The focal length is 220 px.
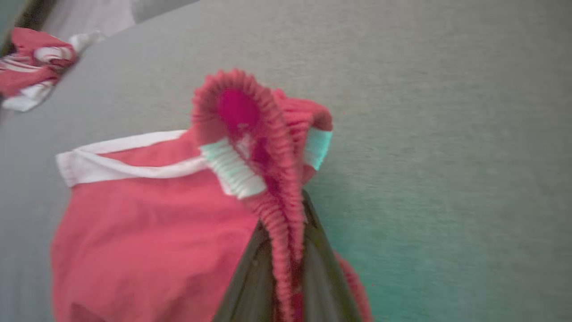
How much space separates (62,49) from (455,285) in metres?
0.589

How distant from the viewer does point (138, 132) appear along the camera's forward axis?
0.226m

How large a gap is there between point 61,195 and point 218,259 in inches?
9.41

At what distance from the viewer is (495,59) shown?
0.476ft

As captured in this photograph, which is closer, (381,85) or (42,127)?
(381,85)

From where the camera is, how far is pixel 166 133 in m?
0.208

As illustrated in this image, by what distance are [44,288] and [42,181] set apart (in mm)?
135

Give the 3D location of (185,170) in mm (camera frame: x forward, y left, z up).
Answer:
(173, 80, 7)

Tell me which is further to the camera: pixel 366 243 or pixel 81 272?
pixel 81 272

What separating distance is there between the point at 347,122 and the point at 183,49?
0.218m

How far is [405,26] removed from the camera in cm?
17.3

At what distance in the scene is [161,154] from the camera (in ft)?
0.637

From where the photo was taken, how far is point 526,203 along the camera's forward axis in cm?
11.8

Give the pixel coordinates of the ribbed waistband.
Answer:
(267,147)

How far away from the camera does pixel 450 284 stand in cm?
11.9

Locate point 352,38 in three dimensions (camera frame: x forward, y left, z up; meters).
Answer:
(0.183, -0.056, 0.119)

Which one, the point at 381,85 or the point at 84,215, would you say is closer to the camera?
the point at 381,85

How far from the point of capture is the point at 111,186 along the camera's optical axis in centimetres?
20.4
